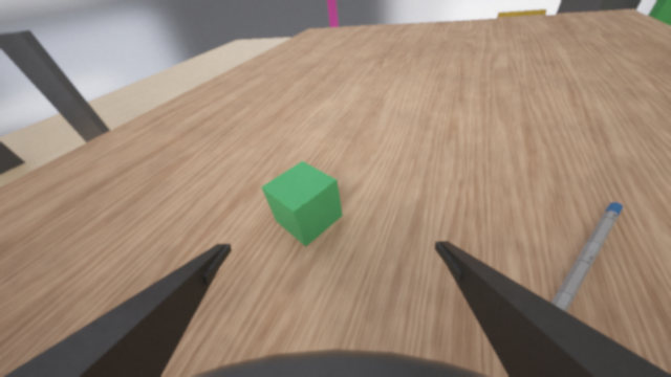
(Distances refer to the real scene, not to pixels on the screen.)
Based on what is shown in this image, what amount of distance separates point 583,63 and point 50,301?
80.6 centimetres

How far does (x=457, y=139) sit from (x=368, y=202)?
6.30 inches

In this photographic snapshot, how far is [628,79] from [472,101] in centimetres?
24.1

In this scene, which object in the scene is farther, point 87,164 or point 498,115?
point 87,164

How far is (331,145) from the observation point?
1.159 ft

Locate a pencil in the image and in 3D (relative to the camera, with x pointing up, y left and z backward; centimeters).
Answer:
(586,258), at (-5.1, -18.3, -18.2)

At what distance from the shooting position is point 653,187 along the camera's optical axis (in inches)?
9.10

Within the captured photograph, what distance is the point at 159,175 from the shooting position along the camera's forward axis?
349mm

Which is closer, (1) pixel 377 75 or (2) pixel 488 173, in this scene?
(2) pixel 488 173

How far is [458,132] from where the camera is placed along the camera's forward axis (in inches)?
13.30

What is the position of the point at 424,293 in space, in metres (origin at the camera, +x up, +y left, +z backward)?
(-0.078, -0.066, -0.186)

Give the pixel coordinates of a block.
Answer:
(304, 201)

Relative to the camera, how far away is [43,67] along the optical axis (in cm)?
139.4

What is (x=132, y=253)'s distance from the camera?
249 mm

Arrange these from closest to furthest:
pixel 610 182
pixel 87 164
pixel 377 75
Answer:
1. pixel 610 182
2. pixel 87 164
3. pixel 377 75

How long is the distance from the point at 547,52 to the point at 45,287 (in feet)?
2.77

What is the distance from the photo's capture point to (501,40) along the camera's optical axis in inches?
24.14

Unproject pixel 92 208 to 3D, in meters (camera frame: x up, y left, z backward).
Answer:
(-0.025, 0.301, -0.311)

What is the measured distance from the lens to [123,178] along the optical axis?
0.35m
